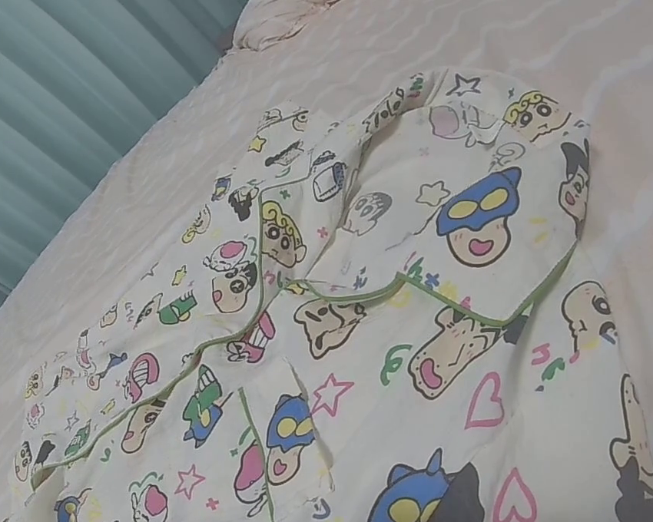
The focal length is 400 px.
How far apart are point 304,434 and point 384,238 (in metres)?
0.128

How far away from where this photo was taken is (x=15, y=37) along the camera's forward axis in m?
1.121

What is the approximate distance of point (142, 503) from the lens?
215mm

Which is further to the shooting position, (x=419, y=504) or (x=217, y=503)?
(x=217, y=503)

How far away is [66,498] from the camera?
252 millimetres

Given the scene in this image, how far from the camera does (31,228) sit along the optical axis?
4.618 feet

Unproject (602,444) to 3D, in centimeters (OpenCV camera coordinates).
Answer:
(10.5, 6.1, 12.2)

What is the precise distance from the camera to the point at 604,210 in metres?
0.188

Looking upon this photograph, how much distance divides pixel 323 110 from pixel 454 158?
0.220 metres

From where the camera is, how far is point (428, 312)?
188 millimetres

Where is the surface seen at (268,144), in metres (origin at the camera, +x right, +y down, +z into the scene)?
(-0.059, -0.126, 0.429)

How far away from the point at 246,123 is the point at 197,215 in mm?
208

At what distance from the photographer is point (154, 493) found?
0.214 metres

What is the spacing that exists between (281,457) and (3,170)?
1.705m

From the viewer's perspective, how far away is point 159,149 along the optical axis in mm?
875

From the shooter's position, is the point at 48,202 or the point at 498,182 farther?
the point at 48,202

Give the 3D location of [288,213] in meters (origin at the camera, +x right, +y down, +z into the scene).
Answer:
(-0.027, -0.035, 0.296)

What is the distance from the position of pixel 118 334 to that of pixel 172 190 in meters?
0.278

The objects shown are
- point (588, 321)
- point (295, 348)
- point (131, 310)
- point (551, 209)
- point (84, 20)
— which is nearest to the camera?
point (588, 321)

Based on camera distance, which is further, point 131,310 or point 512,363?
point 131,310

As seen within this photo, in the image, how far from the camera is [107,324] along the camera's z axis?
0.411 metres

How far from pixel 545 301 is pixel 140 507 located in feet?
0.891

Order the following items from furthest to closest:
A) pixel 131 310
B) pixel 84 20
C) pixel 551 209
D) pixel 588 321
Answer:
1. pixel 84 20
2. pixel 131 310
3. pixel 551 209
4. pixel 588 321
